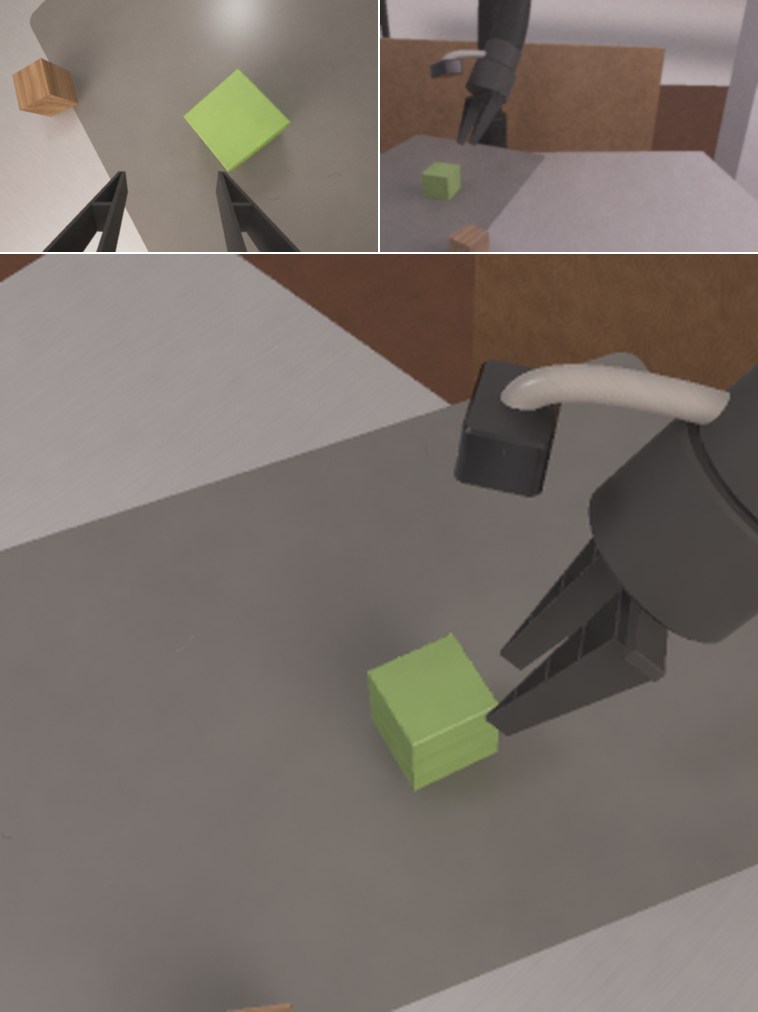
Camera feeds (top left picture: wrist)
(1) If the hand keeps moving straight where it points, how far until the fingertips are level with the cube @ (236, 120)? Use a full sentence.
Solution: Along the gripper's pointing direction, the cube @ (236, 120) lies ahead of the fingertips by 4.9 centimetres.
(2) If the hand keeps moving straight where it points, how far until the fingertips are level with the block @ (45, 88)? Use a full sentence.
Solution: Along the gripper's pointing direction, the block @ (45, 88) lies ahead of the fingertips by 12.2 centimetres.
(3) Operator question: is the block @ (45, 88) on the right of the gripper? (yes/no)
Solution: No
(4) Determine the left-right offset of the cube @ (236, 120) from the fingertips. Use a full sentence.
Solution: Seen from the wrist camera, the cube @ (236, 120) is offset from the fingertips by 4.0 centimetres to the right.
